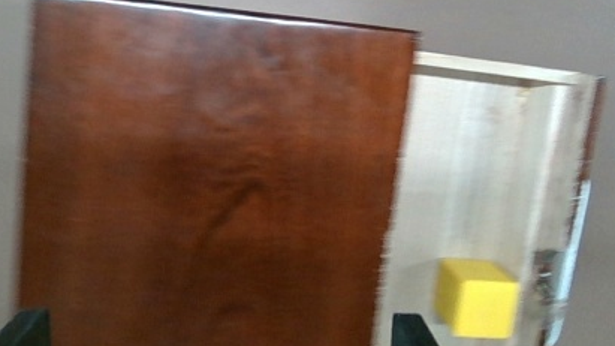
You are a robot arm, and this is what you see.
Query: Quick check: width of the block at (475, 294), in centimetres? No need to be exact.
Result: 7 cm
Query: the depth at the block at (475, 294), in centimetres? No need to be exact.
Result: 47 cm
